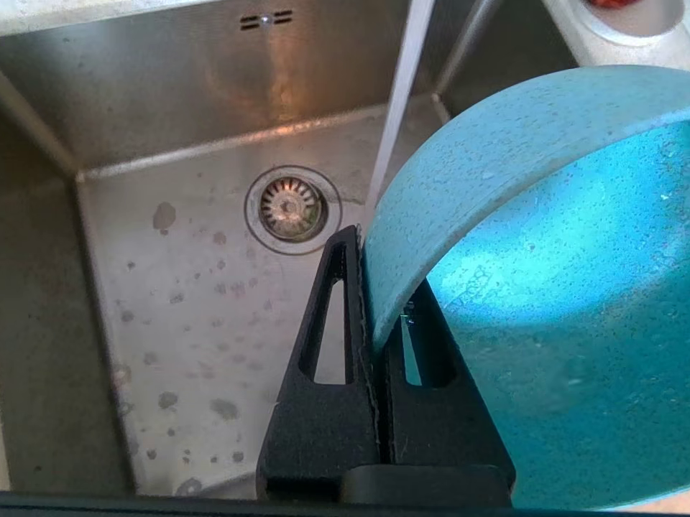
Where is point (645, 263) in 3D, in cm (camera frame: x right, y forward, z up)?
(9.2, 14.9, -0.2)

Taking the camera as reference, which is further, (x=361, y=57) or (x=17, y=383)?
(x=361, y=57)

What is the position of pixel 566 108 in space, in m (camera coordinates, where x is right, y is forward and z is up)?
(0.039, 0.085, 0.026)

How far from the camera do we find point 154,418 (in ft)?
1.580

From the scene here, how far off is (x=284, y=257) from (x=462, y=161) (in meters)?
0.491

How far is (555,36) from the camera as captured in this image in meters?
0.440

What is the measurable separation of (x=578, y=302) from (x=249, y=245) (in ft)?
1.496

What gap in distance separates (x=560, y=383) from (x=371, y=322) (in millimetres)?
89

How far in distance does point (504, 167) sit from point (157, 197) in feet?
1.800

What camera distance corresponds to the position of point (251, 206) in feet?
1.918

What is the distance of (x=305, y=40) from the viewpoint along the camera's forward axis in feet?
1.590

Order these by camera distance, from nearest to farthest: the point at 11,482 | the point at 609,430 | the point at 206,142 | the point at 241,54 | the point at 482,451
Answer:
the point at 482,451
the point at 609,430
the point at 11,482
the point at 241,54
the point at 206,142

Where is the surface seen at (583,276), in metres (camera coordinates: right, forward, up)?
(0.077, 0.155, -0.006)

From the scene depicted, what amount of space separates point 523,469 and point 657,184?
8.9cm

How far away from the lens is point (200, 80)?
0.477 metres

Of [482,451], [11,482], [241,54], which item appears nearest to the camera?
[482,451]

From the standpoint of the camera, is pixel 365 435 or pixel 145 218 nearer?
pixel 365 435

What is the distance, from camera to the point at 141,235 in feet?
1.791

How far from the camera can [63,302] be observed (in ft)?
1.334

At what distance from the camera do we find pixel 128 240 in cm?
54.1

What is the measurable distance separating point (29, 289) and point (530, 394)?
366 mm

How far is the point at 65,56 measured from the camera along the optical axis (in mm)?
388

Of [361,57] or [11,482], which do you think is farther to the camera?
[361,57]
